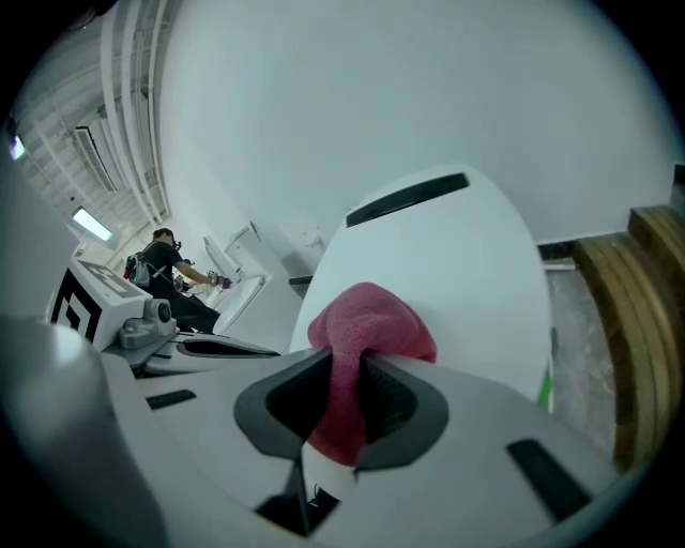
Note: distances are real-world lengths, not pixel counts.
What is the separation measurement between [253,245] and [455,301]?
0.98 m

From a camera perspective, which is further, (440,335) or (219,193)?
(219,193)

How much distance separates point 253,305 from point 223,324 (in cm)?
20.9

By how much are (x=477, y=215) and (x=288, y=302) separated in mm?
1041

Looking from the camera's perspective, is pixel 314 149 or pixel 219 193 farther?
pixel 219 193

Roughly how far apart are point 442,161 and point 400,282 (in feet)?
1.66

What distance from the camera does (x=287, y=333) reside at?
1.00m

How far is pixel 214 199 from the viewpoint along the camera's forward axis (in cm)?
125.0

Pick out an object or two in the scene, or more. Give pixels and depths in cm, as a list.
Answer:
- crumpled pink terry cloth [370, 320]: 10.5 cm

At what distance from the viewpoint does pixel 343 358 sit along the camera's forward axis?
92 mm

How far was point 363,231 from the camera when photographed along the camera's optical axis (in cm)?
35.6

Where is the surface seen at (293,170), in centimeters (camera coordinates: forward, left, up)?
(72.5, 25.4, 51.3)

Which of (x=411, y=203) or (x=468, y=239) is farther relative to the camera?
(x=411, y=203)

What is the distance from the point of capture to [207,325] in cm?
114.4

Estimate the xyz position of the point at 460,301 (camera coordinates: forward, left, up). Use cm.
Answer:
(15.2, -12.6, -3.2)

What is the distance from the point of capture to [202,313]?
3.685 feet

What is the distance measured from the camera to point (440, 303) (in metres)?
0.17

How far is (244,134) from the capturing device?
0.66m
